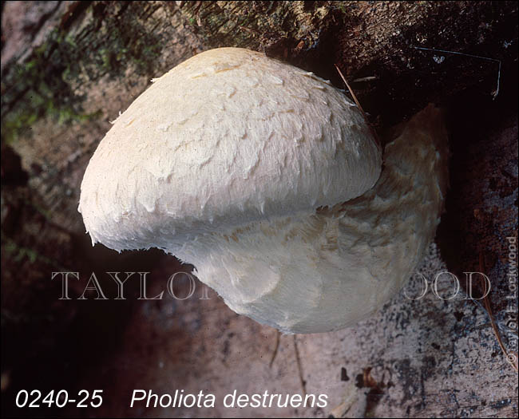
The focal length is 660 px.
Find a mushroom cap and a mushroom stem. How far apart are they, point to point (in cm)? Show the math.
Mushroom cap: at (224, 151), depth ≈ 18.4 cm
Mushroom stem: at (336, 244), depth ≈ 22.1 cm
Difference in the image plane ≈ 4.5 cm
Depth difference = 22.1 − 18.4 = 3.7 cm
Straight-line distance = √(difference in the image plane² + depth difference²) = √(4.5² + 3.7²) = 5.8 cm
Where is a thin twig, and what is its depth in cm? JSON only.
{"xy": [495, 328], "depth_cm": 24.7}
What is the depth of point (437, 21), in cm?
20.2
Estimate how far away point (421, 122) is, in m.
0.24
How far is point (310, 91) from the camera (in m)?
0.20
